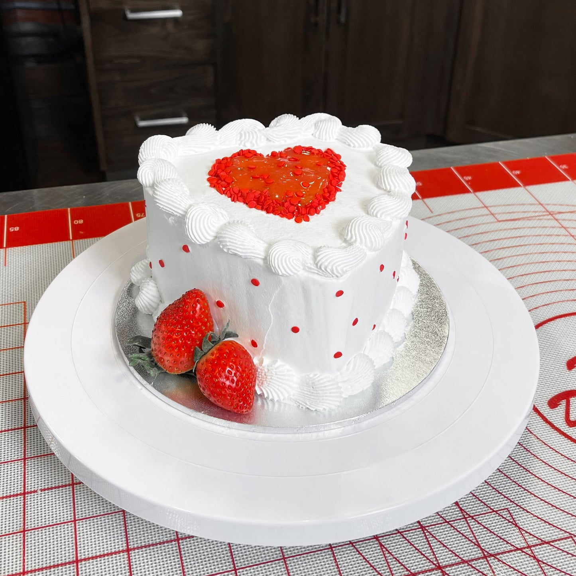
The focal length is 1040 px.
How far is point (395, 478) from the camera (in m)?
0.519
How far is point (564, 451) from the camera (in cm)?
58.6
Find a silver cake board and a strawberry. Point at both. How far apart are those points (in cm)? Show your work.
Silver cake board: pixel (297, 417), depth ≈ 55.5 cm
Strawberry: pixel (226, 372), depth ≈ 54.0 cm
Gap across the image ≈ 4.5 cm
Depth gap = 55.5 - 54.0 = 1.5 cm
Total distance = √(gap across the image² + depth gap²) = √(4.5² + 1.5²) = 4.7 cm
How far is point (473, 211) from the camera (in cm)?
78.7
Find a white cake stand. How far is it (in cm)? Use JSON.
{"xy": [280, 464], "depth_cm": 52.5}
